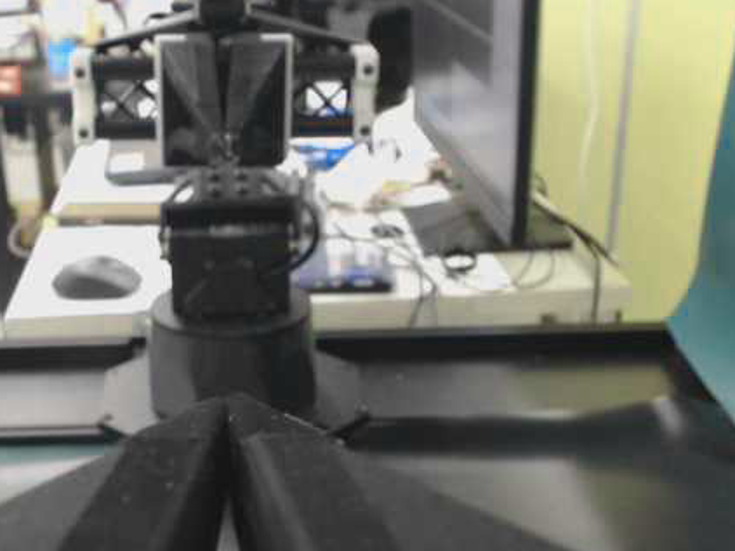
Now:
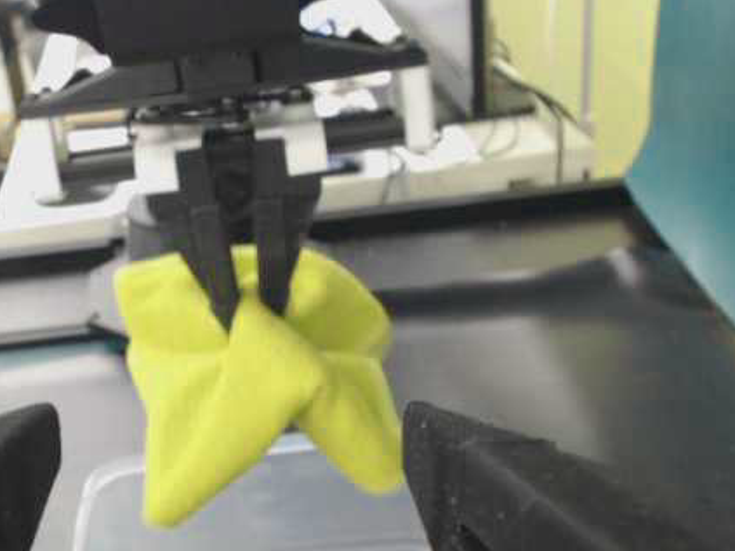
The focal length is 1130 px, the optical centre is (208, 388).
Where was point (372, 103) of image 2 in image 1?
[405, 224]
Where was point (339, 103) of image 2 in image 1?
[371, 221]
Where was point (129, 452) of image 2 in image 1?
out of view
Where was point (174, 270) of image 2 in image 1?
moved
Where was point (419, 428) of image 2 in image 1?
on the gripper
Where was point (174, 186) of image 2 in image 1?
moved
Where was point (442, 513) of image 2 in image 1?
on the gripper
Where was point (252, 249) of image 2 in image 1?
moved
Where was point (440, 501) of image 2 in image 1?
on the gripper
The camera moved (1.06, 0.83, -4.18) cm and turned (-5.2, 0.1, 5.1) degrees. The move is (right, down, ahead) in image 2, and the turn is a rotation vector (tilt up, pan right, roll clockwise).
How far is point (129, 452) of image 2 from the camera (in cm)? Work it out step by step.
In image 1: out of view, so can't triangulate
Depth ~ 66.1 cm
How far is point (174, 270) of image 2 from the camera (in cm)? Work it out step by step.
In image 1: it moved, so can't triangulate
Depth ~ 40.7 cm
